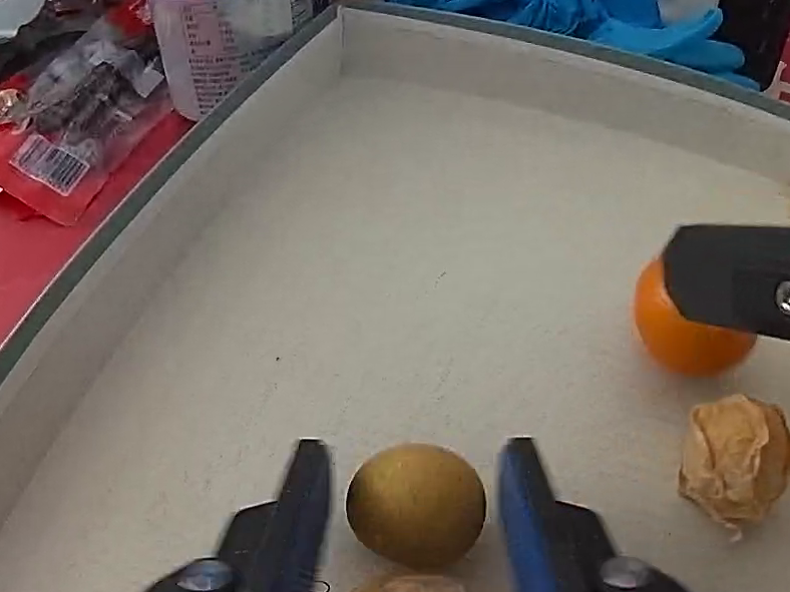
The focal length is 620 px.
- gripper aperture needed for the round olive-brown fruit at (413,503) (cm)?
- 2.7 cm
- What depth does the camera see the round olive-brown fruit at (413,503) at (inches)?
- 4.4 in
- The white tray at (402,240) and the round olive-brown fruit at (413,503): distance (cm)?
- 9.6 cm
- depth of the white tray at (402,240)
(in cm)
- 18.9 cm
